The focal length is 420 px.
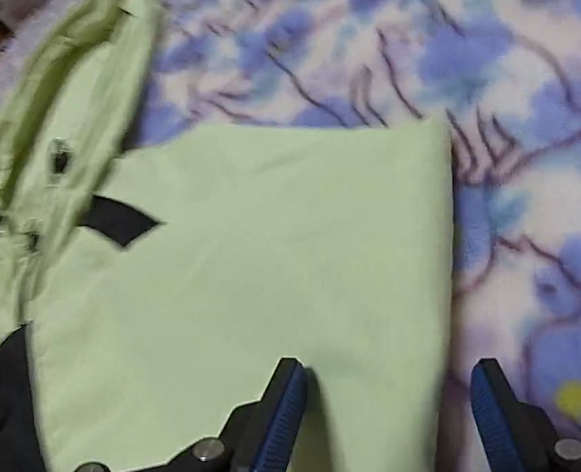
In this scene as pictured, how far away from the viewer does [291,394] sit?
0.340 ft

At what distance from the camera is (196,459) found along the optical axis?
74 mm

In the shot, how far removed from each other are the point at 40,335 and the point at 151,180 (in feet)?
0.411

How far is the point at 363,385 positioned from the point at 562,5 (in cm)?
18.6

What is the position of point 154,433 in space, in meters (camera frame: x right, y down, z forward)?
(-0.062, 0.081, 0.159)

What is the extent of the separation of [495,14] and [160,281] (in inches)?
7.79

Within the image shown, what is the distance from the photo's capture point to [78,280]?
242mm

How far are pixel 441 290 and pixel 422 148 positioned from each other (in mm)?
54

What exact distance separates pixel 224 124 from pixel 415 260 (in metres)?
0.150

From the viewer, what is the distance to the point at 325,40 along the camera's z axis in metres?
0.216

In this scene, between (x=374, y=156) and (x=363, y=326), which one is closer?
(x=363, y=326)

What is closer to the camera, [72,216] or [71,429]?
[71,429]

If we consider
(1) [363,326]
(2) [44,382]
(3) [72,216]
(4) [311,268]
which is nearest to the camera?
(1) [363,326]

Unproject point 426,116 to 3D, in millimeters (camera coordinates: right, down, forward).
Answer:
(54, -50, 161)

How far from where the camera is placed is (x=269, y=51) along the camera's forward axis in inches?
9.55

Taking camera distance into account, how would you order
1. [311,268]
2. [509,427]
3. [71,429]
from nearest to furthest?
[509,427] < [311,268] < [71,429]

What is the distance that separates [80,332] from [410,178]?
192 mm

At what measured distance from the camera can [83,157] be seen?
0.278 m

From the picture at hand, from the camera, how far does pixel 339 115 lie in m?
0.189

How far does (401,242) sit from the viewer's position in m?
0.133

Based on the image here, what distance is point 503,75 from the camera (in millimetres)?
146

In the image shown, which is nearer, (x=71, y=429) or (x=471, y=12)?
(x=471, y=12)

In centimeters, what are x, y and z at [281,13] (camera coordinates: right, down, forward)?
(-1.3, -14.6, 25.2)
